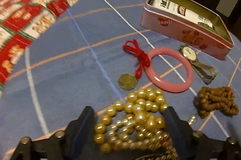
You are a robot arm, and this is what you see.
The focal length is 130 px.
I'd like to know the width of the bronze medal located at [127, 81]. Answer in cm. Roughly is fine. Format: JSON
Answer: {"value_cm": 2}
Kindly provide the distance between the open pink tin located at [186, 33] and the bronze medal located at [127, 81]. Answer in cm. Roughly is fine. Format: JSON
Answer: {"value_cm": 15}
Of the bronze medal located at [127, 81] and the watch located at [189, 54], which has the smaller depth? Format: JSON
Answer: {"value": "bronze medal"}
